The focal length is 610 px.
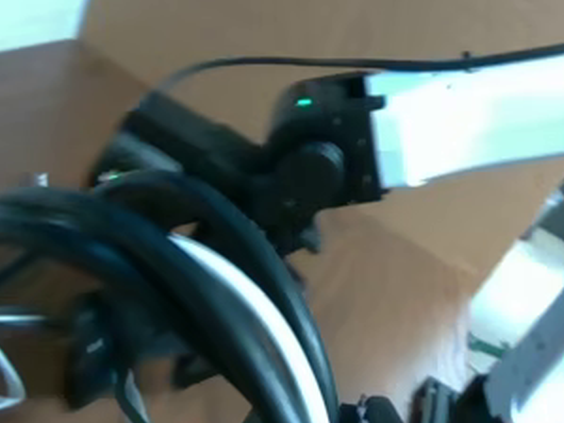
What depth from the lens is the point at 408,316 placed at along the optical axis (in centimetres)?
82.8

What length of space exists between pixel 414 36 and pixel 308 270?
0.385m

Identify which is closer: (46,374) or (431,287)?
(46,374)

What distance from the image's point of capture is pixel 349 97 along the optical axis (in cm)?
32.2

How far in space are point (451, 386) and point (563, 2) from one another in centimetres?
54.2

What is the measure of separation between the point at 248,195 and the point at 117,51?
813 millimetres

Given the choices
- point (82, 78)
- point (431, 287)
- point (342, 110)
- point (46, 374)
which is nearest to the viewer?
point (342, 110)

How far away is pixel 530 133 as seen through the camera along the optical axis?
31.4 centimetres

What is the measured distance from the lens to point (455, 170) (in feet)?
1.065

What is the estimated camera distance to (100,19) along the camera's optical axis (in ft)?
3.412

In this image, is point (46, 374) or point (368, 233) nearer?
point (46, 374)

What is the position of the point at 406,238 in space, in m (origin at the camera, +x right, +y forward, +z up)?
(0.211, 1.021, -0.046)

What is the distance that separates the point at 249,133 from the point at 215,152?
702 mm

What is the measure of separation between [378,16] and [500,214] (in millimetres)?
365

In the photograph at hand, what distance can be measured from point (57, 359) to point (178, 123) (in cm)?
28.5

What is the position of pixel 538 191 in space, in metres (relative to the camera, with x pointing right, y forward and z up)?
(0.401, 0.929, 0.031)

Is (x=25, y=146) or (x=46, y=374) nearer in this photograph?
(x=46, y=374)

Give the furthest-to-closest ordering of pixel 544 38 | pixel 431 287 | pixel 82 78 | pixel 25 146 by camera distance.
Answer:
pixel 82 78 → pixel 431 287 → pixel 544 38 → pixel 25 146

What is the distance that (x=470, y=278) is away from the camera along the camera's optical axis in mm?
1009

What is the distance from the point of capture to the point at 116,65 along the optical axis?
106.6 cm

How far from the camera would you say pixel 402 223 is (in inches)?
39.85

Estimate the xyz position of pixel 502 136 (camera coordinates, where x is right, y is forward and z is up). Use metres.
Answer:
(0.117, 0.315, 0.039)

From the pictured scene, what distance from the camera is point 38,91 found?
89.5 cm
